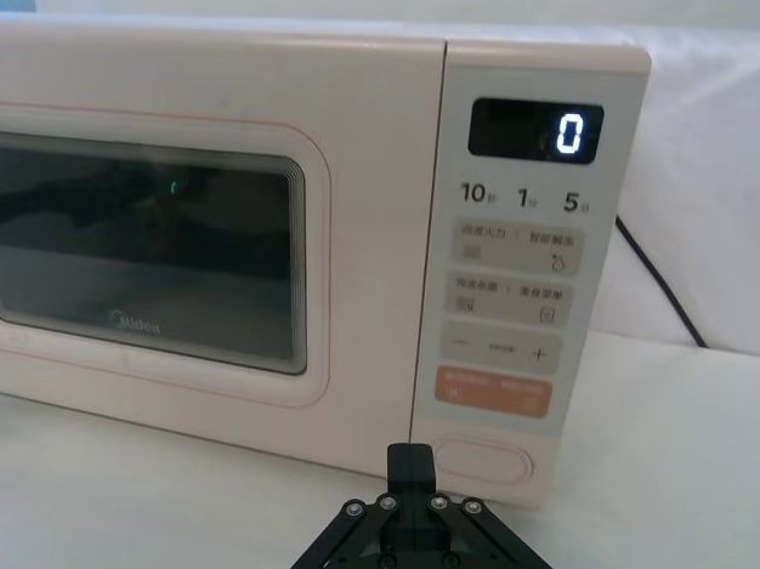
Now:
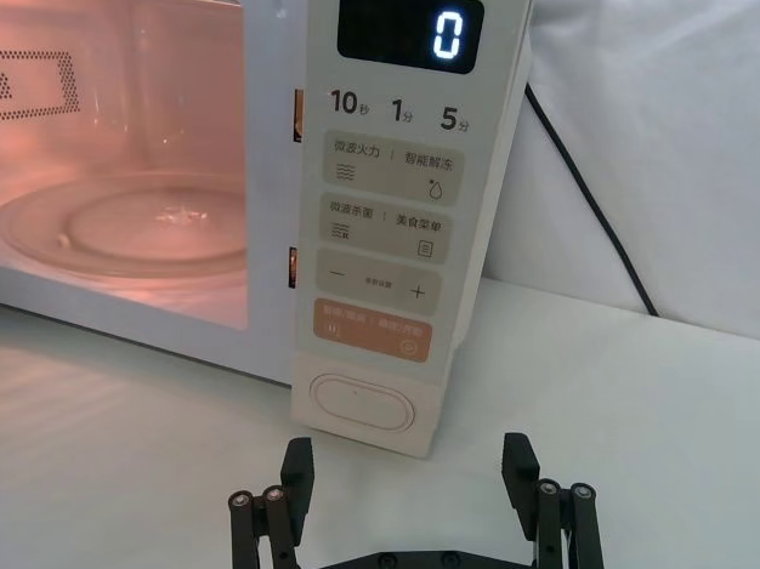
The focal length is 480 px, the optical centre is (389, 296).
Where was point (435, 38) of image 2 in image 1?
[558, 136]
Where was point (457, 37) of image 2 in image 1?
[578, 134]
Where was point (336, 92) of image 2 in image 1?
[466, 185]
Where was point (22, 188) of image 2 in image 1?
hidden
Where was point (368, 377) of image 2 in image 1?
[488, 436]
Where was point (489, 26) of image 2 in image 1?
[608, 124]
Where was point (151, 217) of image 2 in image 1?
hidden
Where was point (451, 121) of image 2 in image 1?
[572, 205]
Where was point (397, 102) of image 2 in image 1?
[523, 191]
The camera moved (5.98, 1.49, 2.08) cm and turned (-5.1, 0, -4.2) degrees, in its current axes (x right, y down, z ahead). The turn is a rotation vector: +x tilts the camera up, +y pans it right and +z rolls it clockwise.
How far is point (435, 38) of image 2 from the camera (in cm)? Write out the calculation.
Same point in image 1: (558, 136)
Lens distortion: small
With the camera's turn undone = (558, 136) rotated by (5.1, 0, 4.2) degrees = (577, 100)
Disparity in x = 577 - 435 = 142 px
Pixels from centre = 577 - 389 = 188 px
Depth = (focal length * move right - pixels from centre * move ahead) / disparity = (480 * 5.98 - 188 * 2.08) / 142 = (2870.4 - 391.04) / 142 = 2479.36 / 142 = 17.5 cm
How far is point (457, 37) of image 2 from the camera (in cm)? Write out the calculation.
Same point in image 1: (578, 134)
Lens distortion: small
With the camera's turn undone = (578, 134) rotated by (5.1, 0, 4.2) degrees = (598, 100)
Disparity in x = 598 - 457 = 141 px
Pixels from centre = 598 - 389 = 209 px
Depth = (focal length * move right - pixels from centre * move ahead) / disparity = (480 * 5.98 - 209 * 2.08) / 141 = (2870.4 - 434.72) / 141 = 2435.68 / 141 = 17.3 cm
